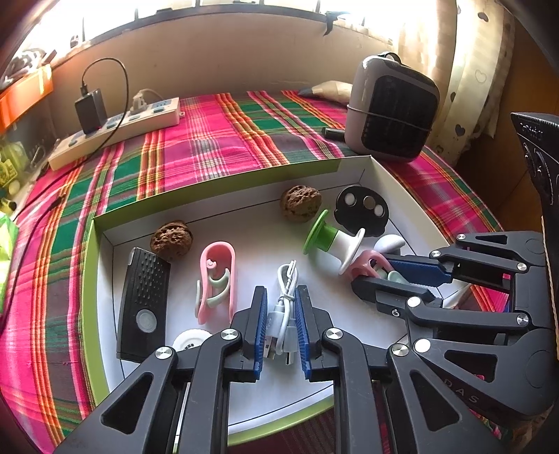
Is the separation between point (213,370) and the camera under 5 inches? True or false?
true
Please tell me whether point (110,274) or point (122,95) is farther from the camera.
point (122,95)
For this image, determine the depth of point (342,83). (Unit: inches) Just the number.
14.0
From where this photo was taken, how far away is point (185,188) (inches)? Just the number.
5.2
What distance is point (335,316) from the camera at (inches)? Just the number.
4.9
